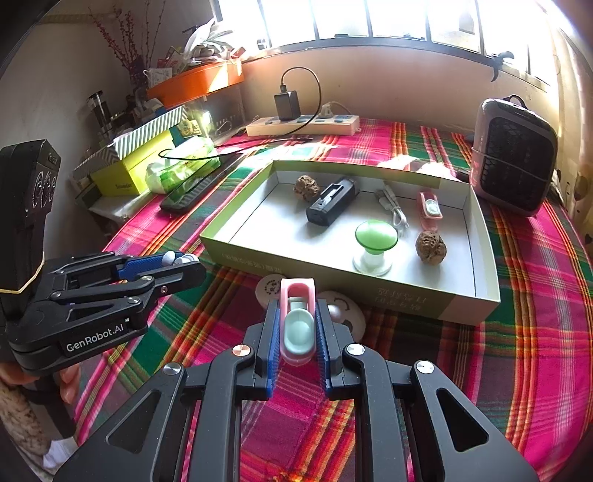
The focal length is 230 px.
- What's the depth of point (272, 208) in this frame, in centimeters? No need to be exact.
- Roughly 26 cm from the viewpoint.
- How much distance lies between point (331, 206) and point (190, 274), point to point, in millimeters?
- Roughly 139 mm.
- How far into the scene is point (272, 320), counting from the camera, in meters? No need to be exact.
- About 0.10 m from the camera.
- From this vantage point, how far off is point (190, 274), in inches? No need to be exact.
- It's 6 in away.
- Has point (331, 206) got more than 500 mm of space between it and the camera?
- no
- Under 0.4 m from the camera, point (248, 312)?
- yes
